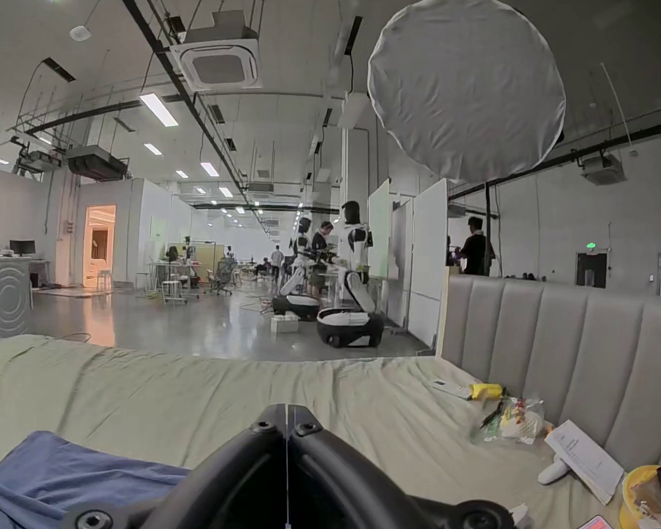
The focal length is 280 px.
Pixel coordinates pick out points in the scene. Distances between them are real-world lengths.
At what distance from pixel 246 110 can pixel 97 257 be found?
546.5cm

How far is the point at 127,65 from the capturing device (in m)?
3.253

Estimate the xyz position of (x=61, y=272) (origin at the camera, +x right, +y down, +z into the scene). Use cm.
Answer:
(-668.3, 3.4, 479.7)

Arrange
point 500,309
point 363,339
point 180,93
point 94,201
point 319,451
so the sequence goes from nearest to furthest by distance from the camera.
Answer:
1. point 319,451
2. point 500,309
3. point 363,339
4. point 180,93
5. point 94,201

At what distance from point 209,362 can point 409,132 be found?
1251 millimetres

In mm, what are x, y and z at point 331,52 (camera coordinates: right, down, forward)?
(180, -4094, 4472)

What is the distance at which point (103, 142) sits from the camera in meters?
5.142

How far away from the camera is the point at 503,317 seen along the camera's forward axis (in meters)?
0.769

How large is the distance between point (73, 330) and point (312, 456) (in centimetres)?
408.0

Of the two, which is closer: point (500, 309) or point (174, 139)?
point (500, 309)

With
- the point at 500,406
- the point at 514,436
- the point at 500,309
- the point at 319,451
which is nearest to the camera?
the point at 319,451

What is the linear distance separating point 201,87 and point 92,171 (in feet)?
15.081

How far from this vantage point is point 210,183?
7.220m

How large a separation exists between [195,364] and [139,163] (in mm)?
7804

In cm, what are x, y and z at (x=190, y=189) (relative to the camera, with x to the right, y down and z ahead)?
(-389.4, -221.0, 713.2)

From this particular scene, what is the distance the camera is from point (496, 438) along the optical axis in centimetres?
49.0

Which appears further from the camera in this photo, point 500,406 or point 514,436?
point 500,406

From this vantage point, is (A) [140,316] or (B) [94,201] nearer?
(A) [140,316]

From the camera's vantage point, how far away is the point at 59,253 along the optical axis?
4765 mm

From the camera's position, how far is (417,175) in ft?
22.587

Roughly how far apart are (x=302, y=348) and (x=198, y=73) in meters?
3.601

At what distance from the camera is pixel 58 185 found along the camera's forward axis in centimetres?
472.1

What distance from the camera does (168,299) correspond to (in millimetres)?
4802
